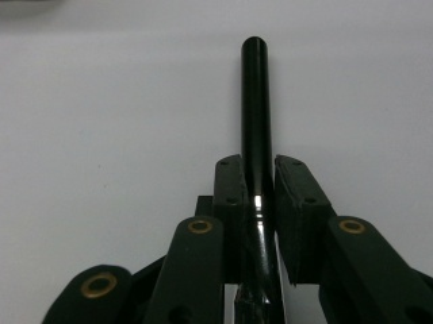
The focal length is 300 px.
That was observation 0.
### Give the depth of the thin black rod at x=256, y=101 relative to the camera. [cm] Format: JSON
{"answer_cm": 10.0}

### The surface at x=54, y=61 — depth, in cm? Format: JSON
{"answer_cm": 14.8}

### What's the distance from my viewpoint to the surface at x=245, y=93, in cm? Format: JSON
{"answer_cm": 10.4}

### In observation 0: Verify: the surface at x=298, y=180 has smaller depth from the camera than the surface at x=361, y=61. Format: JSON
{"answer": true}

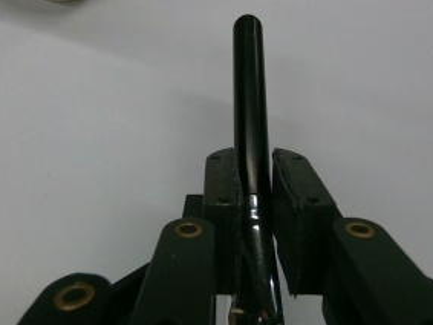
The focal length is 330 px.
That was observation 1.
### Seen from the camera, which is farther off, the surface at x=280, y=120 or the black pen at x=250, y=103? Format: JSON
{"answer": "surface at x=280, y=120"}

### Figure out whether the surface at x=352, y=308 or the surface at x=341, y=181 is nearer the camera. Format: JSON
{"answer": "surface at x=352, y=308"}

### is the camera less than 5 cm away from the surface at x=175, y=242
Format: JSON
{"answer": false}

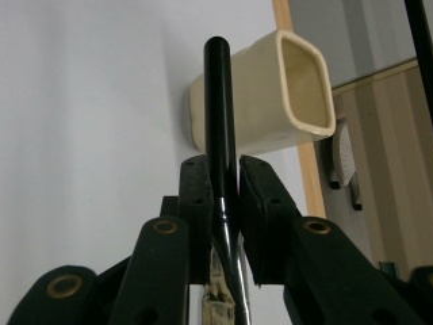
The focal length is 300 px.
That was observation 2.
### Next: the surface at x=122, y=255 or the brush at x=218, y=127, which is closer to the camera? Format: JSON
{"answer": "brush at x=218, y=127"}

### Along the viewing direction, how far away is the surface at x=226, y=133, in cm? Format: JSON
{"answer_cm": 9.4}

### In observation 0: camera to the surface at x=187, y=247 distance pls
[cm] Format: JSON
{"answer_cm": 6.2}

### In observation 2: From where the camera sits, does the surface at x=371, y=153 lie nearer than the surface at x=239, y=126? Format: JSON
{"answer": false}

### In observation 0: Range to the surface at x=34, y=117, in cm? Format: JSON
{"answer_cm": 13.7}

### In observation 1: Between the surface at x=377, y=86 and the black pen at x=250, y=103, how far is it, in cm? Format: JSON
{"answer_cm": 12.5}

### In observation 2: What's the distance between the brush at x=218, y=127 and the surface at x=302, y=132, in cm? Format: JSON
{"answer_cm": 14.3}

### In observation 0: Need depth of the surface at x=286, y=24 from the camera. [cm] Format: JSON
{"answer_cm": 14.3}

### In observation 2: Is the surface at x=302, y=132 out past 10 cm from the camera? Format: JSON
{"answer": true}

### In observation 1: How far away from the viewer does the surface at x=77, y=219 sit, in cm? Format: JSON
{"answer_cm": 14.1}

